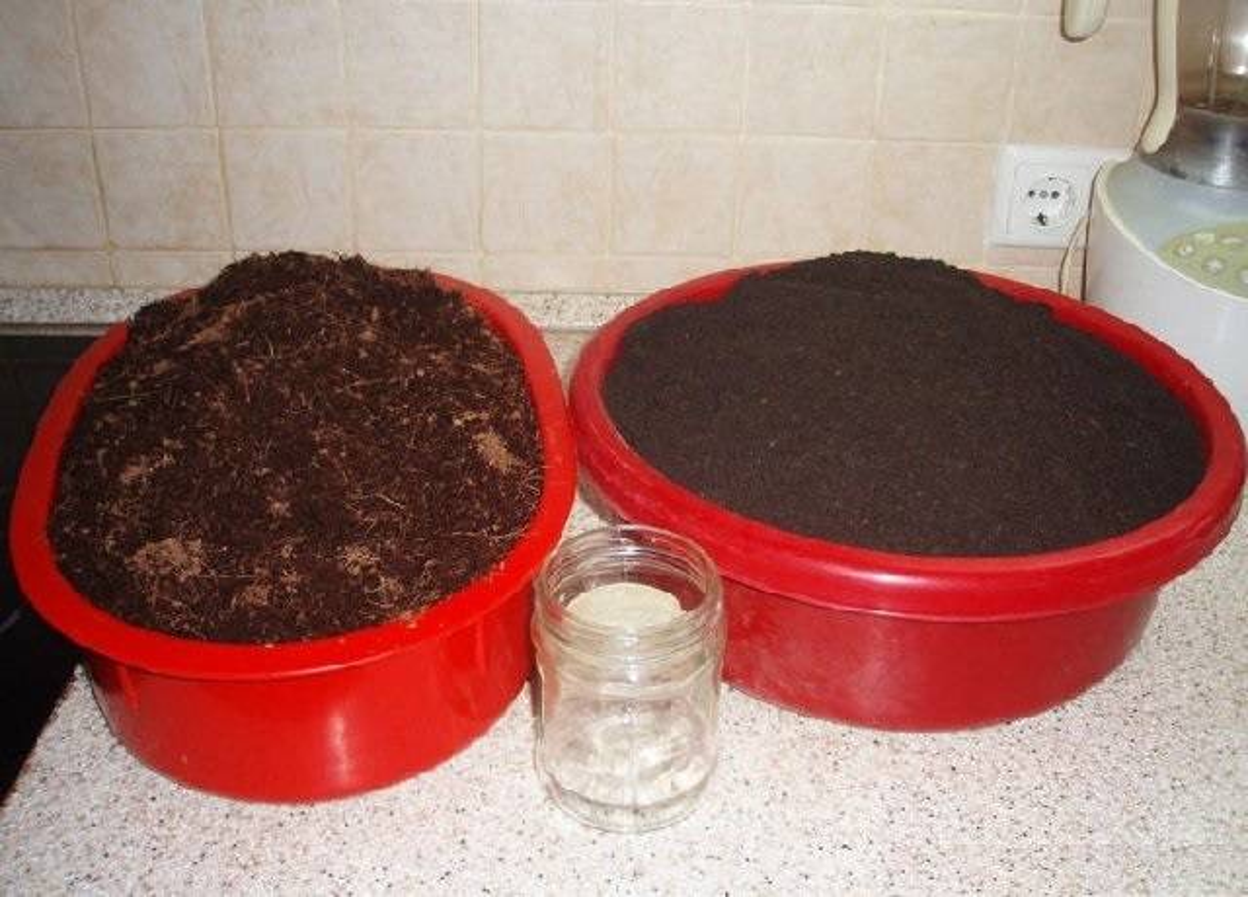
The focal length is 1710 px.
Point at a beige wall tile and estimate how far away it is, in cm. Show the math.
Position in the image: (946, 77)
Opposite edges: (878, 123), (1016, 36)
Size in pixels = sqrt((1016 - 878)^2 + (123 - 36)^2) = 163 px
True size: about 10.9 cm
Distance = focal length * true size / size in pixels = 1710 * 10.9 / 163 = 114.3 cm
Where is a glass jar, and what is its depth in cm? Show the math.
Position in the image: (626, 679)
Opposite edges: (626, 827), (630, 527)
Size in pixels = sqrt((630 - 626)^2 + (827 - 527)^2) = 300 px
True size: about 14.1 cm
Distance = focal length * true size / size in pixels = 1710 * 14.1 / 300 = 80.4 cm
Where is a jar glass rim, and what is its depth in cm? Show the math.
Position in the image: (642, 552)
Opposite edges: (537, 587), (722, 595)
Size in pixels = sqrt((722 - 537)^2 + (595 - 587)^2) = 185 px
True size: about 8.5 cm
Distance = focal length * true size / size in pixels = 1710 * 8.5 / 185 = 78.6 cm
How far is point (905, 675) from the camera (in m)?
0.805
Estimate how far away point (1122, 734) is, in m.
0.837
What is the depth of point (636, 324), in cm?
99.1
